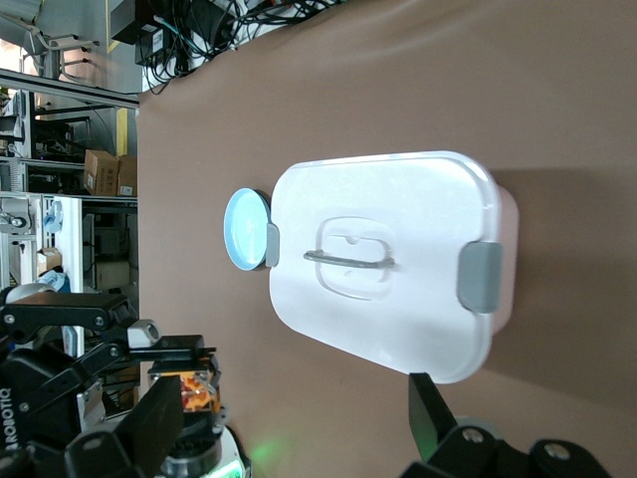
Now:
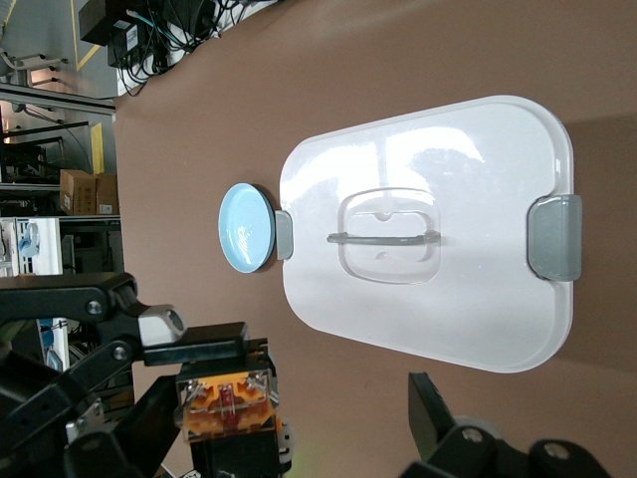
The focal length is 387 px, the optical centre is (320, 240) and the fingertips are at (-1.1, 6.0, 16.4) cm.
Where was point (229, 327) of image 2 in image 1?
[189, 338]
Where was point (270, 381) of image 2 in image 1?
[209, 378]
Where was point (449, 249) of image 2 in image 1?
[400, 275]
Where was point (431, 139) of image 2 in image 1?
[393, 181]
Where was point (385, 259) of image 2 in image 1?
[351, 277]
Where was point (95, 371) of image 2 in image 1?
[97, 362]
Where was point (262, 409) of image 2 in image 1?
[203, 396]
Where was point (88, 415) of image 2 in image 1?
[91, 390]
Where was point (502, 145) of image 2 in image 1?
[445, 194]
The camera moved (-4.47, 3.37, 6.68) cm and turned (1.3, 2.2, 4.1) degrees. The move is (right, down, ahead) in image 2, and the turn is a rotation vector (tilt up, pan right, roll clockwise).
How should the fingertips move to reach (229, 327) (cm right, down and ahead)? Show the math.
Match in image 1: (189, 338)
Lens distortion: small
Without the rotation = (189, 338) rotated by (-1.3, -2.2, -4.1) degrees = (179, 359)
Parallax in x = 179 - 229 = -50 px
Pixels from centre = 179 - 320 = -141 px
Depth = (focal length × move right - pixels from centre × move ahead) / parallax = (387 × (-4.47) - (-141) × 6.68) / (-50) = (-1729.89 - (-941.88)) / (-50) = -788.01 / (-50) = 15.8 cm
Right of the camera = (x - centre x) × depth / focal length = (229 - 320) × 15.8 / 387 = -3.7 cm
Down from the camera = (y - centre y) × depth / focal length = (327 - 240) × 15.8 / 387 = 3.6 cm
From the fingertips = (right, down, depth) - fingertips = (-3.7, 3.6, 15.8) - (-1.1, 6.0, 16.4) = (-2.6, -2.4, -0.6) cm
Between the fingers? no
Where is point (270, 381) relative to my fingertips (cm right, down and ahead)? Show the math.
Match in image 1: (209, 378)
Lens distortion: small
Without the rotation = (209, 378) rotated by (-1.3, -2.2, -4.1) degrees = (202, 398)
Parallax in x = 202 - 270 = -68 px
Pixels from centre = 202 - 320 = -118 px
Depth = (focal length × move right - pixels from centre × move ahead) / parallax = (387 × (-4.47) - (-118) × 6.68) / (-68) = (-1729.89 - (-788.24)) / (-68) = -941.65 / (-68) = 13.8 cm
Right of the camera = (x - centre x) × depth / focal length = (270 - 320) × 13.8 / 387 = -1.8 cm
Down from the camera = (y - centre y) × depth / focal length = (381 - 240) × 13.8 / 387 = 5.0 cm
From the fingertips = (right, down, depth) - fingertips = (-1.8, 5.0, 13.8) - (-1.1, 6.0, 16.4) = (-0.7, -1.0, -2.6) cm
Between the fingers? maybe
